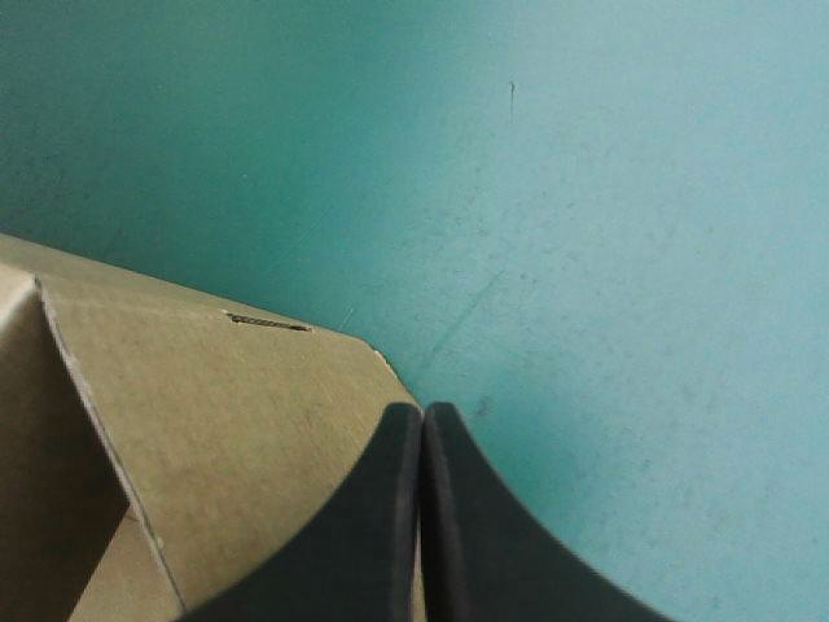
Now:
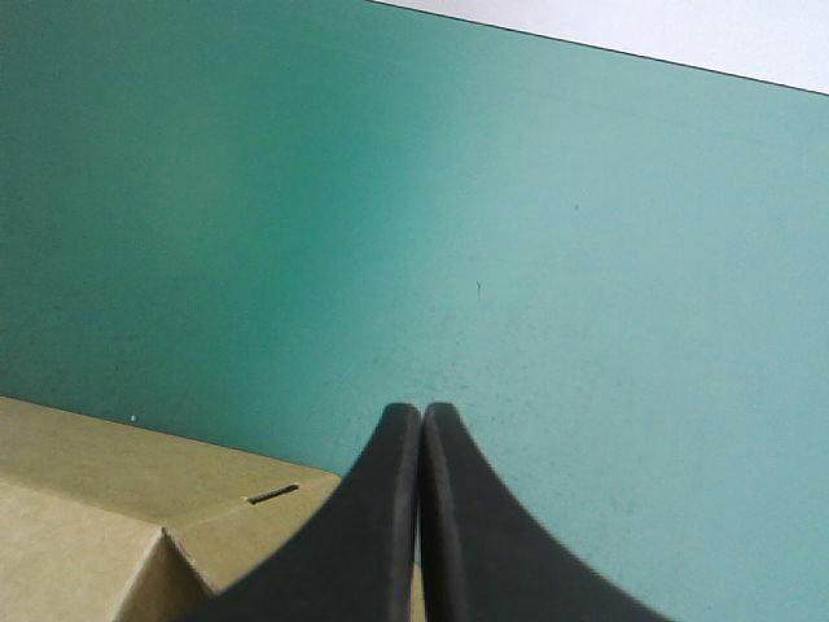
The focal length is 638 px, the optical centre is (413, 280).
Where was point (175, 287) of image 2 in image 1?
[98, 93]
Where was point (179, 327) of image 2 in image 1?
[105, 148]
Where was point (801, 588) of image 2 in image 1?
out of view
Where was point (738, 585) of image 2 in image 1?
out of view
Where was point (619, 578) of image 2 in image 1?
[687, 492]
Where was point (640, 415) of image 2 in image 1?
[737, 273]
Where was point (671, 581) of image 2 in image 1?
[761, 499]
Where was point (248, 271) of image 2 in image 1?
[192, 71]
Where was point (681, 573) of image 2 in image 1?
[777, 489]
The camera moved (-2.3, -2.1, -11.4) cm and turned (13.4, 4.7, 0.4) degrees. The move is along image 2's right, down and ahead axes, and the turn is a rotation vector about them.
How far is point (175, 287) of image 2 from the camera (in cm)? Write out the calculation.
Same point in image 1: (98, 93)
Lens distortion: small
Without the rotation = (98, 93) rotated by (-13.4, -4.7, -0.4) degrees = (43, 245)
Disparity in x = 43 - 175 = -132 px
Pixels from centre = 43 - 413 = -370 px
Depth = (focal length * move right - pixels from centre * move ahead) / disparity = (638 * (-2.3) - (-370) * (-11.4)) / (-132) = (-1467.4 - 4218) / (-132) = -5685.4 / (-132) = 43.1 cm
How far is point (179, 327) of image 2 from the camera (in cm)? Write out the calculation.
Same point in image 1: (105, 148)
Lens distortion: small
Without the rotation = (105, 148) rotated by (-13.4, -4.7, -0.4) degrees = (44, 299)
Disparity in x = 44 - 179 = -135 px
Pixels from centre = 44 - 413 = -369 px
Depth = (focal length * move right - pixels from centre * move ahead) / disparity = (638 * (-2.3) - (-369) * (-11.4)) / (-135) = (-1467.4 - 4206.6) / (-135) = -5674 / (-135) = 42.0 cm
